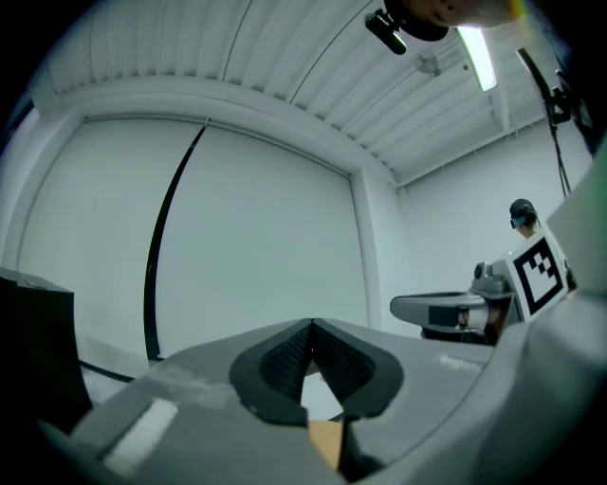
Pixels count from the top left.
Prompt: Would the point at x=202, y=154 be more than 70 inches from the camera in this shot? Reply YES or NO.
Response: NO.

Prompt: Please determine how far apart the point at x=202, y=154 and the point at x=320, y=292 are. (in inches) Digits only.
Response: 58.2

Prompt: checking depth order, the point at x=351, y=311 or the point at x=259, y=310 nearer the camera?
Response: point at x=259, y=310

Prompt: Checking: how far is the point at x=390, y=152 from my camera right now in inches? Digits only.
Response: 63.0

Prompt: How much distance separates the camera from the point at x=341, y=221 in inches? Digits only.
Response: 56.3

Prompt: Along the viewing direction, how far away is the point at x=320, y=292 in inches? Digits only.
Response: 43.7

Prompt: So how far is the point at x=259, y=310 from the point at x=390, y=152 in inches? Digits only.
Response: 93.4

